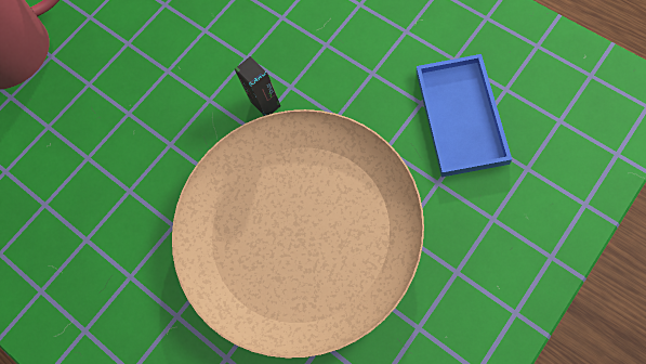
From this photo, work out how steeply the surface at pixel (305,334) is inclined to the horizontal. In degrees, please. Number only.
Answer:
30
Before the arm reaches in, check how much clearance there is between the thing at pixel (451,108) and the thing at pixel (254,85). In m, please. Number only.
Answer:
0.121
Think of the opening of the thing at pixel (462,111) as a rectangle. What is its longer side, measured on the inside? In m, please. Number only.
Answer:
0.092
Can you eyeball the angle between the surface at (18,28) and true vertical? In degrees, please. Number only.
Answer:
3
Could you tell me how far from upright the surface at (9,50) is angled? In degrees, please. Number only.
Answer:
3
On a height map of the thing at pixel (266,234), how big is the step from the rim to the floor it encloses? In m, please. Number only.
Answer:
0.019
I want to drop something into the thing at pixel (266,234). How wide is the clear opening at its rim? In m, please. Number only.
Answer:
0.191
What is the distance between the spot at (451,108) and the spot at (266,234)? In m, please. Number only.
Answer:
0.186
